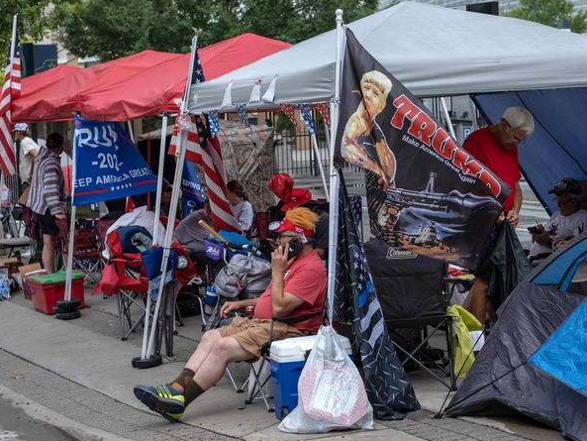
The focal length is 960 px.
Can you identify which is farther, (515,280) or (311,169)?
(311,169)

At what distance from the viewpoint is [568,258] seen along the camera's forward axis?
20.9ft

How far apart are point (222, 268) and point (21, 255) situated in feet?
24.9

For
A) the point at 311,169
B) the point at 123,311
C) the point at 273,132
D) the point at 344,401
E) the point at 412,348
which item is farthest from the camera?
the point at 311,169

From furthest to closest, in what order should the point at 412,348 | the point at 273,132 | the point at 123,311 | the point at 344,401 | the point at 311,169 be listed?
the point at 311,169 → the point at 273,132 → the point at 123,311 → the point at 412,348 → the point at 344,401

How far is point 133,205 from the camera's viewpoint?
11.8 meters

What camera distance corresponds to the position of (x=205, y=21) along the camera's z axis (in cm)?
2394

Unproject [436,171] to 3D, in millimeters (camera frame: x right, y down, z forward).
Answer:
(939, -320, 6350)

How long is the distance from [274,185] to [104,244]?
3.04 meters

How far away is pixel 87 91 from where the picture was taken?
35.3 feet

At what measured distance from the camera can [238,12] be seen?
79.9ft

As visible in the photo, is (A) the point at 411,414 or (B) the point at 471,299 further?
(B) the point at 471,299

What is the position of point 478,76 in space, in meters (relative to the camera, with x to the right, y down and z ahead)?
(1.31, -1.02, 6.84)

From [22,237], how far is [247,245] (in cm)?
836

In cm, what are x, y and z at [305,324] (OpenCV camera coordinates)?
(9, 75, 694)

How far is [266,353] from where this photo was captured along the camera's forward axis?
686cm

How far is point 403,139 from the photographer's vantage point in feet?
20.6

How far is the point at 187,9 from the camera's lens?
23.8 meters

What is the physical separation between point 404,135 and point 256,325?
1.77 meters

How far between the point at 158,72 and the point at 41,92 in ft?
7.92

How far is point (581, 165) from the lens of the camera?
9.57m

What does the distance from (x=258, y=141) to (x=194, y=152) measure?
487cm
